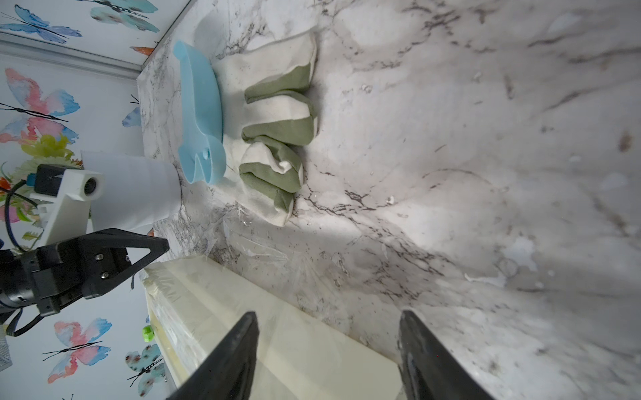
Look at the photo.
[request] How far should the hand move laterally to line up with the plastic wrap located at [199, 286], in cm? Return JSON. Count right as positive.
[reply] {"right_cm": -13.6}
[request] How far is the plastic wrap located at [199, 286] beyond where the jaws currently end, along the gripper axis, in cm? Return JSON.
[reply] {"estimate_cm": 11.6}
